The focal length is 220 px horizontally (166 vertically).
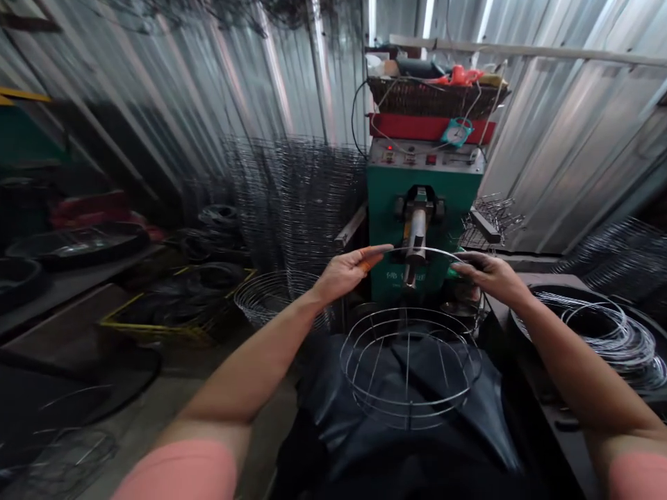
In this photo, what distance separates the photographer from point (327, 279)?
1.025 feet

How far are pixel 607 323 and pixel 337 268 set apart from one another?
79.7 centimetres

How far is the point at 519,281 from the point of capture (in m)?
0.231

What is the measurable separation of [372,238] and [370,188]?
0.243 meters

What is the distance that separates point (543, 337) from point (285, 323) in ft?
1.066

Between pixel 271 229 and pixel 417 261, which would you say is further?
pixel 271 229

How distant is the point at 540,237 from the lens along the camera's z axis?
1.210 metres

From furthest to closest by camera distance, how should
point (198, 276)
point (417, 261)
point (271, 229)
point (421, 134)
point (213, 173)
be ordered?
point (213, 173) → point (198, 276) → point (271, 229) → point (417, 261) → point (421, 134)

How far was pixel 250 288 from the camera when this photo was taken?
893 millimetres

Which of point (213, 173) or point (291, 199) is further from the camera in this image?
point (213, 173)

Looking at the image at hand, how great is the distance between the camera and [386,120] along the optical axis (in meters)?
0.634

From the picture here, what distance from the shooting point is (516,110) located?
2.632 feet

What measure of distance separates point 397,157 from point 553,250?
1591mm

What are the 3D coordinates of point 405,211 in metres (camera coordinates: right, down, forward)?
(0.217, -0.158, 0.650)

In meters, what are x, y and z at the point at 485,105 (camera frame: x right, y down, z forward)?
(0.416, -0.542, 0.535)

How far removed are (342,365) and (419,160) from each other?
758mm

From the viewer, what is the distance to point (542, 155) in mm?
888

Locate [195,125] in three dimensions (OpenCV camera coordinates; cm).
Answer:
(-64.3, -81.4, 137.2)

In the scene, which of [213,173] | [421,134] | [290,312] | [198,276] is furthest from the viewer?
[213,173]

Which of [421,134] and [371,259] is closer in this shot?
[371,259]

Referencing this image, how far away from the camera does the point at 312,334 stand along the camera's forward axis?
2.725 feet

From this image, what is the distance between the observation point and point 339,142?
3.869 ft

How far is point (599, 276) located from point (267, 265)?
1.703m
